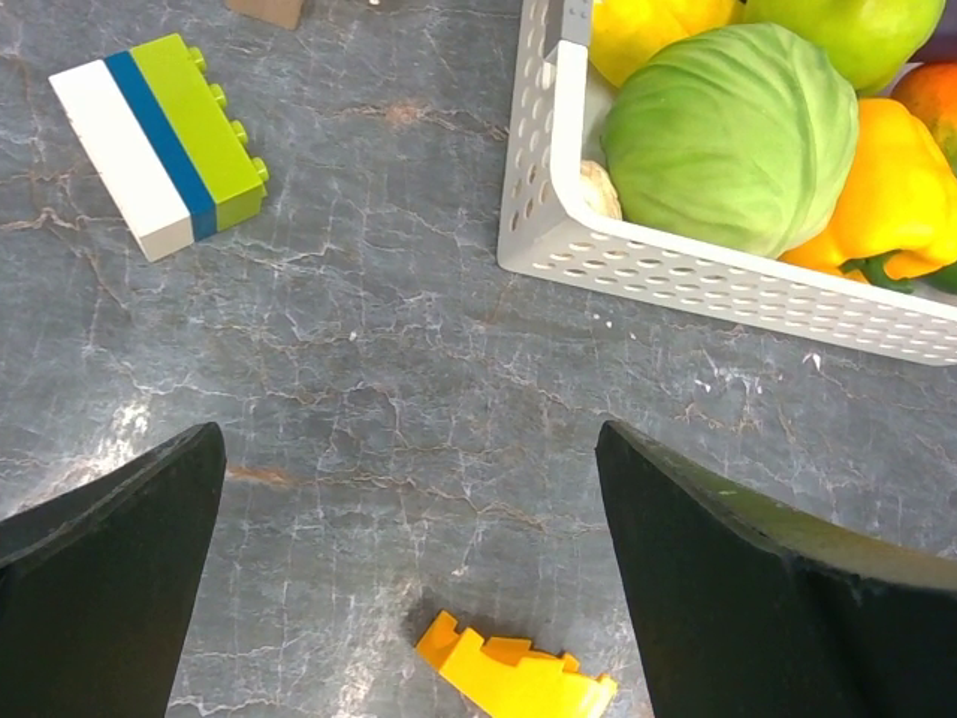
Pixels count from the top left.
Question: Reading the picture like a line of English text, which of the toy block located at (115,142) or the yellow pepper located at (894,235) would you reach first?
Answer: the toy block

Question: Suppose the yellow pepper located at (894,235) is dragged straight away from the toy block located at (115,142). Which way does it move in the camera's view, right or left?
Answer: right

